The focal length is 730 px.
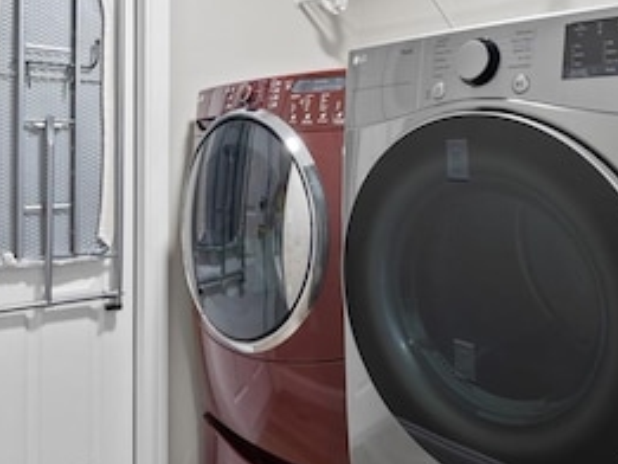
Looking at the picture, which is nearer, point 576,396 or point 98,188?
point 576,396

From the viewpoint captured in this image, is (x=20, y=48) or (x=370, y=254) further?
(x=20, y=48)

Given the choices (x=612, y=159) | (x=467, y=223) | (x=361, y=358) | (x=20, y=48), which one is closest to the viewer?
(x=612, y=159)

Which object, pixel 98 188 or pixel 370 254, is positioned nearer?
pixel 370 254

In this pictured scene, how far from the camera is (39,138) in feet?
6.65

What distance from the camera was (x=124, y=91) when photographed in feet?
7.18

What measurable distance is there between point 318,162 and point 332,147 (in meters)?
0.05

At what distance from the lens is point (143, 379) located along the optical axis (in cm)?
226

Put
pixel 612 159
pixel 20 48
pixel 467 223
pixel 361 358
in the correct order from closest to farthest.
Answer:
pixel 612 159, pixel 467 223, pixel 361 358, pixel 20 48

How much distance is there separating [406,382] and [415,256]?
24 cm

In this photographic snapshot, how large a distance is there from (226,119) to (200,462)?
1.15 metres

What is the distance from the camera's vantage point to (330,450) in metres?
1.78

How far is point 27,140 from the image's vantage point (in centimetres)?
200

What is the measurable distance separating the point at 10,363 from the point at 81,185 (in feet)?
1.76

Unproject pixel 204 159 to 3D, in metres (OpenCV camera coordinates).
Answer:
(-0.31, -0.21, 2.13)

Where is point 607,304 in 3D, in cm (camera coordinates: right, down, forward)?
(43, 10, 104)

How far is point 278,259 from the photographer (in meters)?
1.86

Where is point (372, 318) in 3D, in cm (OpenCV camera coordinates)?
(12, 17, 140)

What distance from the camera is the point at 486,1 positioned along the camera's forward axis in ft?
7.60

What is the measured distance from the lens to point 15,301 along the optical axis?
2020 millimetres

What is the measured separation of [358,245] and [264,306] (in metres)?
0.55

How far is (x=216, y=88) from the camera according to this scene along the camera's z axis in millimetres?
2195

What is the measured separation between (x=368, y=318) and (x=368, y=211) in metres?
0.21
